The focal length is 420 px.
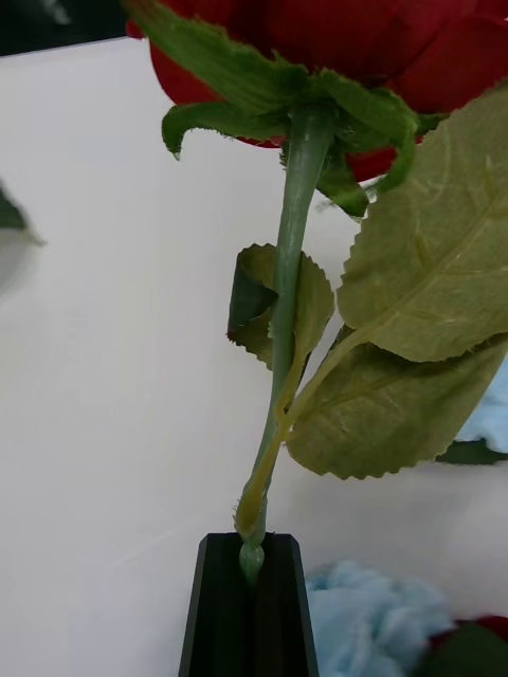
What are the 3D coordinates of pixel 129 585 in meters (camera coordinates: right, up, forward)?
(-0.070, -0.142, 0.237)

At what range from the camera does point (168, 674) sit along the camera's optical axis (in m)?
0.236

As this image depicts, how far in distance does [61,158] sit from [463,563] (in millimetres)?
356

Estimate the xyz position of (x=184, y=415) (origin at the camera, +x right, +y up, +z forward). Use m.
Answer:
(-0.040, -0.046, 0.248)

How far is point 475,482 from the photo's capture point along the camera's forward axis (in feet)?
0.876

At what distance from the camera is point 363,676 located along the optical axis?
0.179 metres

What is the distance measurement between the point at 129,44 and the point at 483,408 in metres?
0.297

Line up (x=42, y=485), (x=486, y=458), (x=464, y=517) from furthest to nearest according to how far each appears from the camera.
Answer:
(x=464, y=517) > (x=42, y=485) > (x=486, y=458)

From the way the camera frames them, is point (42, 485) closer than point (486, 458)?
No

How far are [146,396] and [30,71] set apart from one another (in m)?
0.212

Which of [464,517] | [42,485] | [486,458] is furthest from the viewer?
[464,517]

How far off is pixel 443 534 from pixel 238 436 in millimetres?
146

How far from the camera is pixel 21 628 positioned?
228 mm

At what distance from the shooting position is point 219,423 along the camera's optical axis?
9.83 inches

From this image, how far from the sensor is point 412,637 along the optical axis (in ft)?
0.686

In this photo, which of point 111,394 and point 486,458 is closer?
point 486,458

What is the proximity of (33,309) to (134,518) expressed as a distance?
0.136 meters

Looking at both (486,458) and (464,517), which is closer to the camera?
(486,458)

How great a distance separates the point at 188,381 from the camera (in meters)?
0.249

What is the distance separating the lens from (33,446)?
0.236m

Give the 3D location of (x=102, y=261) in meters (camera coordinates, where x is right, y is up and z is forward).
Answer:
(-0.090, 0.046, 0.248)

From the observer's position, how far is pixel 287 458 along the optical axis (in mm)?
253

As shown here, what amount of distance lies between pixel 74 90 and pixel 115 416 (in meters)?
0.202
